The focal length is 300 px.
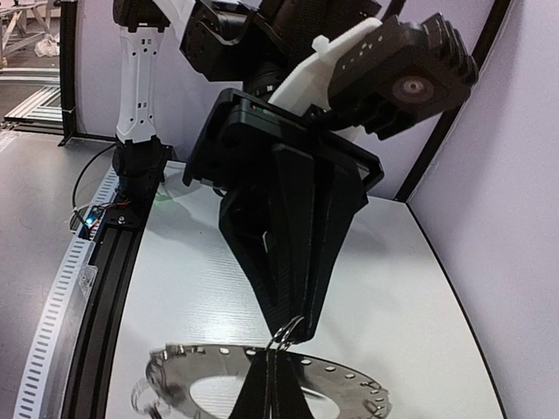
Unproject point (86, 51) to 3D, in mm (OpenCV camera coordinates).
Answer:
(-437, -377, 546)

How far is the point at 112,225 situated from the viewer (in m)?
0.51

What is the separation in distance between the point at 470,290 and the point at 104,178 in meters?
0.90

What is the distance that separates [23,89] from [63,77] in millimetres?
492

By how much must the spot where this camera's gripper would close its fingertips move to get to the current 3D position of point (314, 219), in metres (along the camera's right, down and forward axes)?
(0.018, -0.048, 0.034)

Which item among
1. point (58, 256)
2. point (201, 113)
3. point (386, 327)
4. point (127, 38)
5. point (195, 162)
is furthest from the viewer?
point (201, 113)

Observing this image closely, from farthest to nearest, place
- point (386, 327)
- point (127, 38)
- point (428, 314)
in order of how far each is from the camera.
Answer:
point (428, 314) → point (386, 327) → point (127, 38)

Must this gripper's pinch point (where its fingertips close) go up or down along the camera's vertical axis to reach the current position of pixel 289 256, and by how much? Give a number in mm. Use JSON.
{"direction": "up", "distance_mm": 34}

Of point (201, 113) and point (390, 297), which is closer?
point (390, 297)

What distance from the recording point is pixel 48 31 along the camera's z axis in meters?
3.05

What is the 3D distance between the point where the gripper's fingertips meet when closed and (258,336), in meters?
0.37

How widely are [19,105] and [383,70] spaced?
1120 mm

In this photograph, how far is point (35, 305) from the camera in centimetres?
34.3

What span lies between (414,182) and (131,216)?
80.9 centimetres

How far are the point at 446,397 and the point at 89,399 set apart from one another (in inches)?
22.60

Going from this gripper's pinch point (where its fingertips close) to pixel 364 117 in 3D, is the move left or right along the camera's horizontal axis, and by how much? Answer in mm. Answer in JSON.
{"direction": "right", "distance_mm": 35}

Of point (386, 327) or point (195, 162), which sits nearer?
point (195, 162)

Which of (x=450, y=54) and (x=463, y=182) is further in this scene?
(x=463, y=182)

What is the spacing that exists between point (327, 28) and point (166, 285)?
431mm

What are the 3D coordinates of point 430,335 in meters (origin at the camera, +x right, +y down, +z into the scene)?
(0.320, 0.253, 0.509)

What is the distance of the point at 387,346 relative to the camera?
470 mm

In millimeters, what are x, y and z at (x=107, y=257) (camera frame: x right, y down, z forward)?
(-281, 80, 457)

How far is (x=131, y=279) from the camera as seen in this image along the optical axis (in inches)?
17.37

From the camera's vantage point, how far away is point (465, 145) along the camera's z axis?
691 millimetres

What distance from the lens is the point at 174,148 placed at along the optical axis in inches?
29.13

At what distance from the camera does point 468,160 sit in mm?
674

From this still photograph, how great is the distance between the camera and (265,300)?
5.02 inches
